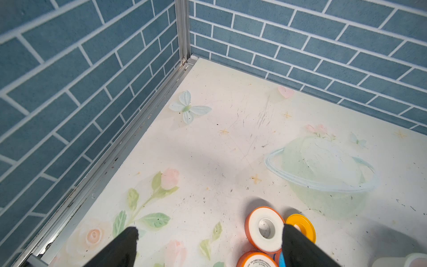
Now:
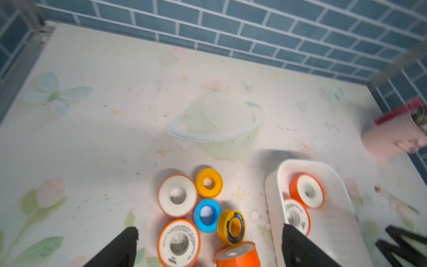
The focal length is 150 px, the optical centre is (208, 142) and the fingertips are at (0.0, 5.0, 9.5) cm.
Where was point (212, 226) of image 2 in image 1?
out of view
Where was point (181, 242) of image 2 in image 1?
out of view
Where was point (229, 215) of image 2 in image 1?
out of view
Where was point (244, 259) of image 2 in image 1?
out of view
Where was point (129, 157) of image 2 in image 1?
[227, 173]
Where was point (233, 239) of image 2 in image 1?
out of view
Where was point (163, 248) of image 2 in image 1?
out of view
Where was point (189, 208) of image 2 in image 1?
[276, 247]
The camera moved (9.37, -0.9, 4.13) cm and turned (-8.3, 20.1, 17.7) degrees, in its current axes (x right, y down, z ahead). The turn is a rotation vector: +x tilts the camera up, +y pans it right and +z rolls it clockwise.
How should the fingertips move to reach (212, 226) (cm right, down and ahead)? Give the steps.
Match in image 1: out of view, so can't triangulate
Estimated depth ~ 27.3 cm
Right of the camera ~ 0.6 cm
Down from the camera ~ 14.2 cm
Offset = (right, down, depth) - fingertips = (0.6, 14.2, 27.3) - (0.0, 5.0, 9.5) = (0.6, 9.2, 17.8) cm
Is that point where the fingertips would close? no
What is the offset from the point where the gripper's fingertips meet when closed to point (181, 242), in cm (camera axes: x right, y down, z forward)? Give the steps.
Match in image 1: out of view, so can't triangulate
Estimated depth ~ 25.8 cm
Right of the camera ~ -4.7 cm
Down from the camera ~ 16.0 cm
Offset = (right, down, depth) - fingertips = (-4.7, 16.0, 25.8) - (0.0, 5.0, 9.5) = (-4.7, 11.0, 16.3) cm
Is that point where the fingertips would close? no
